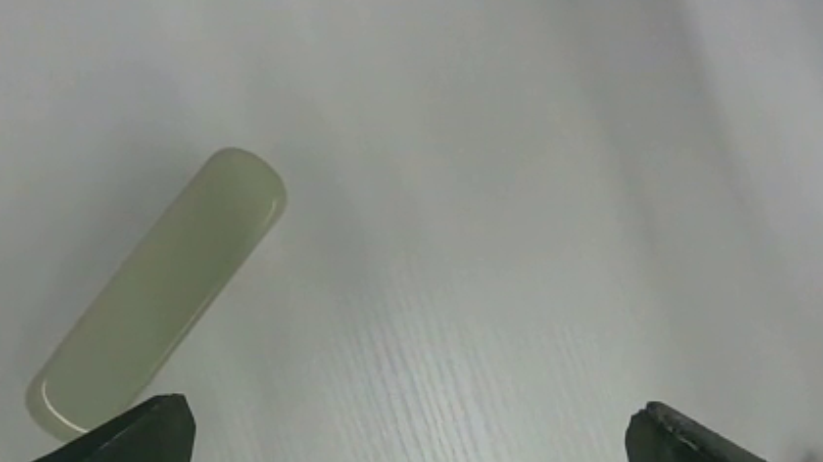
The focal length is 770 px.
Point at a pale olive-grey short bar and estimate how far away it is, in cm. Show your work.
Pixel: (161, 294)
Edge pixels: (50, 433), (263, 160)
Apparent span = √((263 − 50)² + (433 − 160)²) = 346 px
Real span ≈ 10.4 cm
Depth = focal length × real span ÷ apparent span = 770 × 10.4 ÷ 346 = 23.1 cm
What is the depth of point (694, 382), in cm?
34.1
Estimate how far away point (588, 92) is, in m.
0.333
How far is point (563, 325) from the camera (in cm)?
32.1
